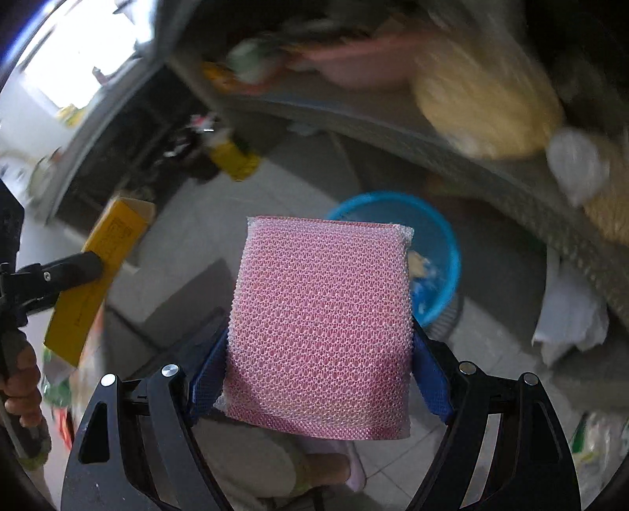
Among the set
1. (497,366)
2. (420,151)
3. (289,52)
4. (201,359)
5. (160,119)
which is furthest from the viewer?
(160,119)

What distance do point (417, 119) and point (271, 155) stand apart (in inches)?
32.61

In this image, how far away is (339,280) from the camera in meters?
0.107

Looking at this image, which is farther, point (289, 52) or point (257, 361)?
point (289, 52)

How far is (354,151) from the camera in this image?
0.512m

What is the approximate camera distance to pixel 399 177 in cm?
63.7

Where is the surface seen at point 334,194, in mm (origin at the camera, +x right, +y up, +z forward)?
(41, 201, 731)

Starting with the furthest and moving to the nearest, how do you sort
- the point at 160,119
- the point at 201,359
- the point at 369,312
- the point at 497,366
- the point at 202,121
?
the point at 160,119 → the point at 202,121 → the point at 497,366 → the point at 369,312 → the point at 201,359

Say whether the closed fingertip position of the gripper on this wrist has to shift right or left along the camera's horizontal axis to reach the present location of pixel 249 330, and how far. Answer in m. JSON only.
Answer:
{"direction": "left", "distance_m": 0.032}

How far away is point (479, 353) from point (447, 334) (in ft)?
0.277

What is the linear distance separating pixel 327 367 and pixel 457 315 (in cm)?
43.7

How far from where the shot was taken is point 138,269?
1075 mm

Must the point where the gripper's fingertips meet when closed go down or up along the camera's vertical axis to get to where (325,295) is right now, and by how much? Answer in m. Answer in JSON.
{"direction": "up", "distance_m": 0.021}

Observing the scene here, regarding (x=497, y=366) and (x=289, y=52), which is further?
(x=289, y=52)

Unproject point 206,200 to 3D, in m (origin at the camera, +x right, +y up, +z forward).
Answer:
(-0.533, 0.272, 1.013)

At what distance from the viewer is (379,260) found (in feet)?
0.359

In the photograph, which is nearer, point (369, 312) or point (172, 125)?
point (369, 312)

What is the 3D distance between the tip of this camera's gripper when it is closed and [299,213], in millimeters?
652

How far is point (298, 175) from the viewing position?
2.742ft

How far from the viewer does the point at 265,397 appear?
0.090m

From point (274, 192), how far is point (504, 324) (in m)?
0.810

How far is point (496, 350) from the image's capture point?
366mm

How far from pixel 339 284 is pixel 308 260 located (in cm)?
1.8

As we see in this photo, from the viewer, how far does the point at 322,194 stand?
0.752 meters

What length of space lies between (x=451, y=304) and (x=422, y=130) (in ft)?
1.128

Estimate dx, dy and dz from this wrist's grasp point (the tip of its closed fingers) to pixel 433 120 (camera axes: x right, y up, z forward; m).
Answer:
(0.142, 0.214, 0.119)

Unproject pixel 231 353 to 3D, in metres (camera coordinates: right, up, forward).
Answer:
(-0.040, -0.041, 0.096)
